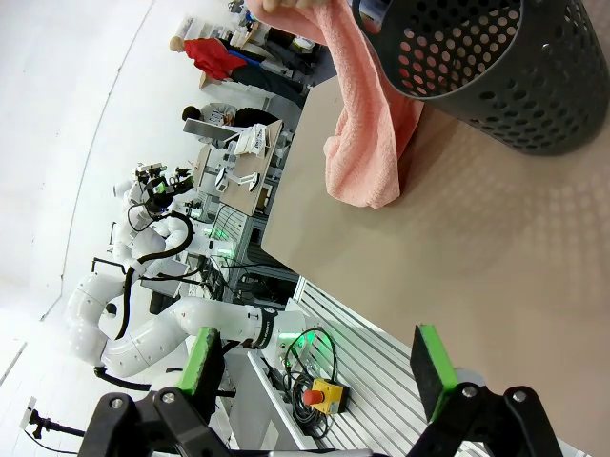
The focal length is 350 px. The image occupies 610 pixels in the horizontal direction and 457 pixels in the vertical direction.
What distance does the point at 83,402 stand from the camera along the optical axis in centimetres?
220.2

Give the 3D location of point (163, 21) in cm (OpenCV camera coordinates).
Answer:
(-157.9, -235.6, 307.1)

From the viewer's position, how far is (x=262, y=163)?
202.2cm

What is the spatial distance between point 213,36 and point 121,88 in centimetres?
117.0

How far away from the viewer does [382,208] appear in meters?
0.64

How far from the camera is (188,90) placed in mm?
3375

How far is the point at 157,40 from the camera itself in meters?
3.11

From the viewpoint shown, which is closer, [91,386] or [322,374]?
[322,374]

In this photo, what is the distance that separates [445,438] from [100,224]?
13.009 ft

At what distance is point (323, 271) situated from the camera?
0.77 meters

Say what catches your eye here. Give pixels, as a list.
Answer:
- basket [486,57]

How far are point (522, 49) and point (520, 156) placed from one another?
22.9cm

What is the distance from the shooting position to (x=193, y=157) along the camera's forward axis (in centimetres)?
358.4

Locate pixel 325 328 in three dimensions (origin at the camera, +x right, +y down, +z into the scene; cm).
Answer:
(5.5, 27.3, 97.0)

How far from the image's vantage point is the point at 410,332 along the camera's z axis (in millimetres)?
495

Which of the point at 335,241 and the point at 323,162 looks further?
the point at 323,162

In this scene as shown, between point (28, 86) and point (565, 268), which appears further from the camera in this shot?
point (28, 86)

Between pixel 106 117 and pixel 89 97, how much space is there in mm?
316
